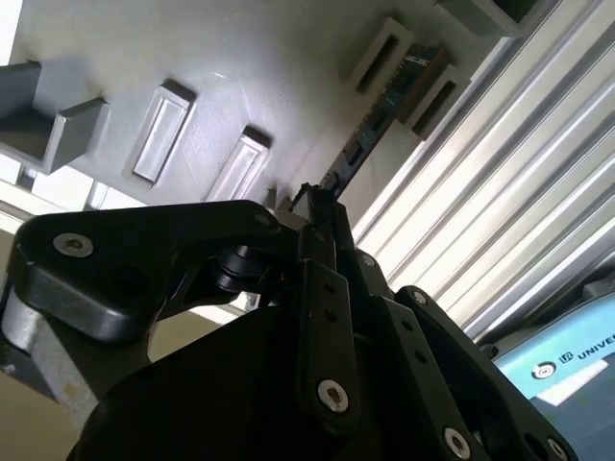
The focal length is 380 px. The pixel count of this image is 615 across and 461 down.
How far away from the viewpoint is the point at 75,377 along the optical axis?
62 mm

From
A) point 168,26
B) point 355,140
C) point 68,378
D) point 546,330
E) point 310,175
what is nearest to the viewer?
point 68,378

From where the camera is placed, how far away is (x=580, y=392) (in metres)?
0.293

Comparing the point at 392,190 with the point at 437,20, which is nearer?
the point at 437,20

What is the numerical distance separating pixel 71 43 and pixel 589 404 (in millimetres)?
432

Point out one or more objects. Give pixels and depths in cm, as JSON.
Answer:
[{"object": "ram", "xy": [384, 109], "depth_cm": 14.9}]

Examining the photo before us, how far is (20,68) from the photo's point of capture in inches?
7.16

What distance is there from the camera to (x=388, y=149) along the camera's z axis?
220 mm

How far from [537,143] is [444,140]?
5.8 centimetres

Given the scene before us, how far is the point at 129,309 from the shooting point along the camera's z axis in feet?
0.217

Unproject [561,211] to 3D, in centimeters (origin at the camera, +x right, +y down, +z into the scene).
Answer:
(17.0, -1.2, 25.1)

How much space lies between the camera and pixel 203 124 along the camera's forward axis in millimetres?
209

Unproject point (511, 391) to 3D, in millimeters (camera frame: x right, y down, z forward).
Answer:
(48, 38, 88)

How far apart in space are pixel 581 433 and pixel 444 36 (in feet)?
1.126

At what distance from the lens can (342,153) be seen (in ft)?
0.547

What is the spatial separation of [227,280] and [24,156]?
0.142m

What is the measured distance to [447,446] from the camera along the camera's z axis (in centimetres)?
6.1

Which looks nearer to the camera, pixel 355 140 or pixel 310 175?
pixel 355 140
